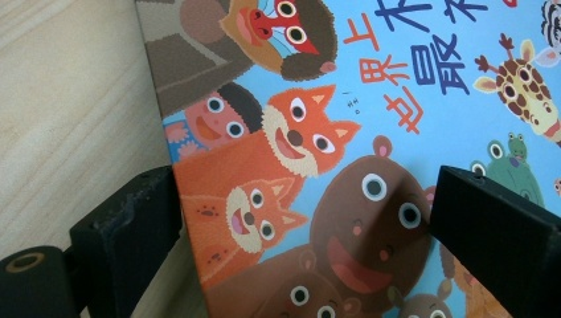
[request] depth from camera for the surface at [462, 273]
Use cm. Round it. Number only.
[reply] 9
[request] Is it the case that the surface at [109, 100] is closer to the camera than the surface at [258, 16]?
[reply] no
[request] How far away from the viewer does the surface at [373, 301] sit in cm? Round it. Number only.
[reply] 8
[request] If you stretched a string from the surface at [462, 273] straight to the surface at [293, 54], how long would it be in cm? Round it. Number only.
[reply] 9
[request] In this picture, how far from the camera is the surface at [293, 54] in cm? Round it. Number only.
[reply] 9
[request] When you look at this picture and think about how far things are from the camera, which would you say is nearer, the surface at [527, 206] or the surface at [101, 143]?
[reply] surface at [527, 206]
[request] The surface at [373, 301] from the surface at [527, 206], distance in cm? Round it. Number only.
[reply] 5
